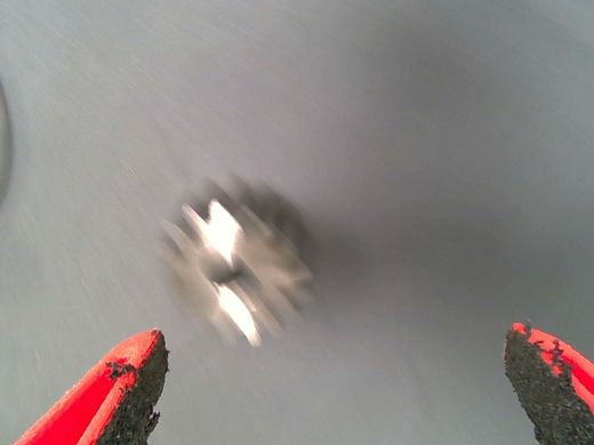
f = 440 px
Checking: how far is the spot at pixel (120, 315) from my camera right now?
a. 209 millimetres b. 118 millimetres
a
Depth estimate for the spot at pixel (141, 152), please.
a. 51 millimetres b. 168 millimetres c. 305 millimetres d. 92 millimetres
b
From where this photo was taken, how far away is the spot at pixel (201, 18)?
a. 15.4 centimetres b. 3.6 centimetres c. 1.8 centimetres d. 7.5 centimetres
a
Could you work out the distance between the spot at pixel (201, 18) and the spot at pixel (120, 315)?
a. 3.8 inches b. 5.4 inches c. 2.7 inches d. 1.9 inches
b
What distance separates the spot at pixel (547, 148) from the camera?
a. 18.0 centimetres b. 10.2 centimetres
a
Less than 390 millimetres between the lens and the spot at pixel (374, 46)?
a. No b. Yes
b
